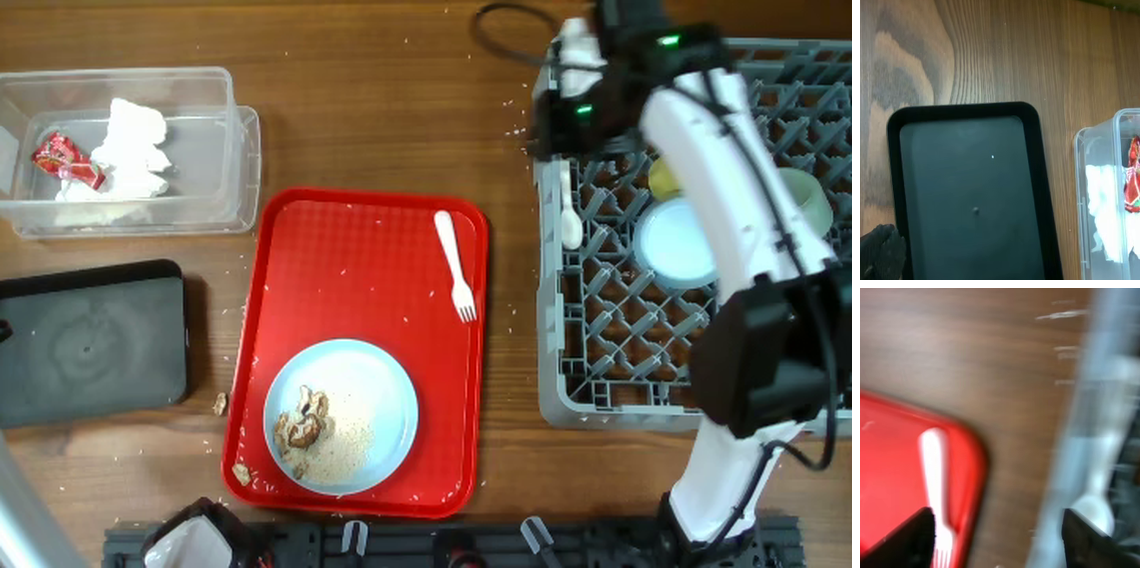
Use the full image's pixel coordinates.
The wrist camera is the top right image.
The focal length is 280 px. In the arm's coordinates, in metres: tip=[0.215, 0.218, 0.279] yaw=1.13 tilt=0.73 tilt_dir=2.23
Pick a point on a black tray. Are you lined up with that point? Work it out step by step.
Black tray: at (972, 200)
Spot straight below the gripper: (951, 203)
Error right in the picture ≈ 0.028 m
Error up in the picture ≈ 0.003 m
Picture right, in the arm's axes = (cos(yaw), sin(yaw)) = (cos(1.13), sin(1.13)) = (0.427, 0.904)
Picture up, in the arm's axes = (-sin(yaw), cos(yaw)) = (-0.904, 0.427)
Move = error right * picture right + error up * picture up = 0.028 * (0.427, 0.904) + 0.003 * (-0.904, 0.427) = (0.009, 0.027) m
New position = tip + move = (0.215, 0.218) + (0.009, 0.027) = (0.224, 0.245) m
Distance to move = sqrt(0.009^2 + 0.027^2) = 0.028 m
Lined up (within 0.02 m)? 0.028 >= 0.02, so no
